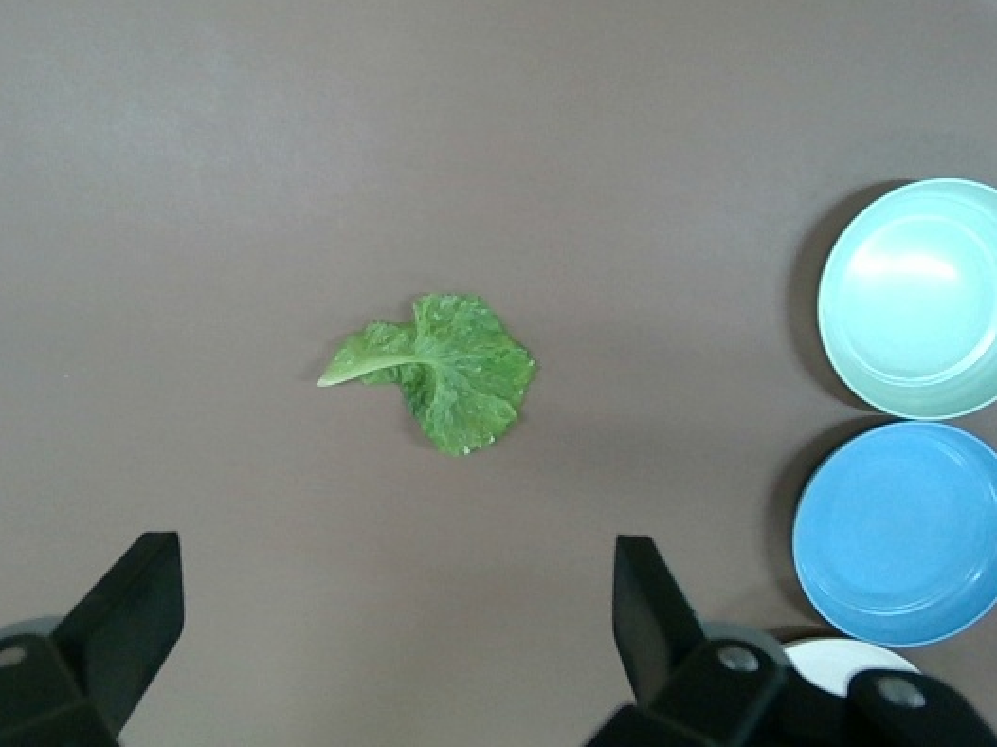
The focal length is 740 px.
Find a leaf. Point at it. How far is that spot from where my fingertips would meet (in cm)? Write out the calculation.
Where the fingertips would meet: at (397, 578), depth: about 16.4 cm
Leaf: at (438, 374), depth: about 59.8 cm
Forward = object depth - fingertip depth = 59.8 - 16.4 = 43.4 cm
Right of the fingertips: about 0.6 cm
Down from the fingertips: about -0.2 cm
Total distance = sqrt(forward^2 + right^2 + down^2) = sqrt(43.4^2 + 0.6^2 + (-0.2)^2) = 43.4 cm
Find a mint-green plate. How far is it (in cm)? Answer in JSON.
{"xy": [931, 298], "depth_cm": 61.0}
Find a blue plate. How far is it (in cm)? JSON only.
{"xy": [906, 533], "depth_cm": 63.0}
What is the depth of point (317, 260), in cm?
60.5
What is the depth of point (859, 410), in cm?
62.7
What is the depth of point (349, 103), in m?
0.592
